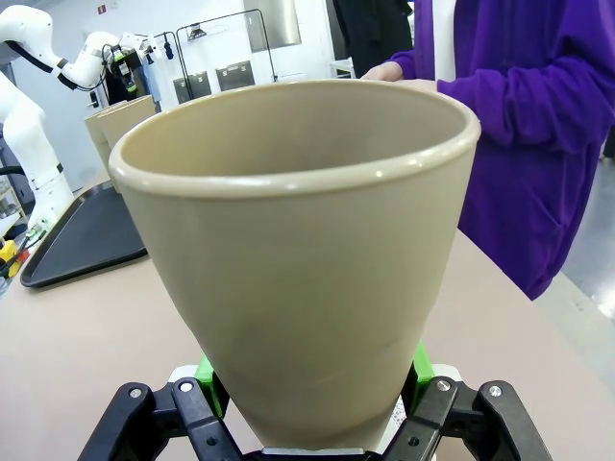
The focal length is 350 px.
> Pixel x=584, y=417 is how far from the camera in cm? Answer in a sentence.
Looking through the camera, pixel x=584, y=417 is about 13.7 cm away.
> The cup seen at x=299, y=250 is how far from the camera in cm? Answer in a sentence.
Looking through the camera, the cup seen at x=299, y=250 is about 5.7 cm away.
> Pixel x=280, y=400 is how far from the camera in cm? Answer in a sentence.
Looking through the camera, pixel x=280, y=400 is about 8.8 cm away.
> Pixel x=192, y=303 is how far from the camera in cm? Answer in a sentence.
Looking through the camera, pixel x=192, y=303 is about 7.0 cm away.
> Pixel x=158, y=76 is how far from the camera in cm? Answer in a sentence.
Looking through the camera, pixel x=158, y=76 is about 347.7 cm away.
> Pixel x=462, y=137 is how far from the camera in cm? Answer in a sentence.
Looking through the camera, pixel x=462, y=137 is about 6.1 cm away.
> distance from camera to pixel x=301, y=248 in cm? Answer in a sentence.
From the viewpoint of this photo, pixel x=301, y=248 is 5.7 cm away.
> What distance is pixel x=287, y=36 from the camera at in cm? Answer in a sentence.
The depth at pixel x=287, y=36 is 368.9 cm.
